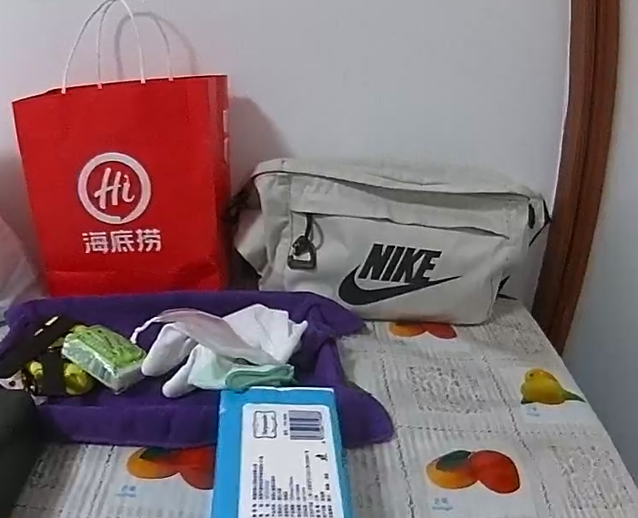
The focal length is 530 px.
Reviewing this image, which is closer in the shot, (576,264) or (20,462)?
(20,462)

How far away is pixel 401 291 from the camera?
1.982 feet

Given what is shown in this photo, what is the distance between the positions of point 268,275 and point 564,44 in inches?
21.65

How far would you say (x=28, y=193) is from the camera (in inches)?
21.93

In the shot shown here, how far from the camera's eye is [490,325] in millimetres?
649

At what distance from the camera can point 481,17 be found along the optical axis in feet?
2.134

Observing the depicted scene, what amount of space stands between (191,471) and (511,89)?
64.1cm

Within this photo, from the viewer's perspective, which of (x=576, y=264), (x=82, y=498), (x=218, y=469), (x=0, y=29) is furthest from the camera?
(x=576, y=264)

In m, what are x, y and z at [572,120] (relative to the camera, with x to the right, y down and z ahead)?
(0.371, -0.219, 0.693)

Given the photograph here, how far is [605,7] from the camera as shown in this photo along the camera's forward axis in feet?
1.987

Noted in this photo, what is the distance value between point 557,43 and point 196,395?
678mm

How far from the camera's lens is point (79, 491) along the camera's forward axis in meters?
0.350

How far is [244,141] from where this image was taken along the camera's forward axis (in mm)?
684

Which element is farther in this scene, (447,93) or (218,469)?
(447,93)

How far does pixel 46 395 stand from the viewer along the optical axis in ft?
1.300

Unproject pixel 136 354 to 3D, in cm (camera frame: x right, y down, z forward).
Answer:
(-17.5, 8.9, 47.8)

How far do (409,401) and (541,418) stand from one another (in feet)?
0.458

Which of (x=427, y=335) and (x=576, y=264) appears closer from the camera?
(x=427, y=335)

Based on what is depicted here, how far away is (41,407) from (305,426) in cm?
22.2

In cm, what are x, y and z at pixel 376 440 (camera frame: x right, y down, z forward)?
(5.3, 15.4, 43.3)

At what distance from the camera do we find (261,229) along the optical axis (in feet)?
2.053

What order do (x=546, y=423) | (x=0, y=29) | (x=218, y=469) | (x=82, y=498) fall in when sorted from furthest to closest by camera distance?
(x=0, y=29)
(x=546, y=423)
(x=82, y=498)
(x=218, y=469)

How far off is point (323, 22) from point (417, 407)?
0.479 m
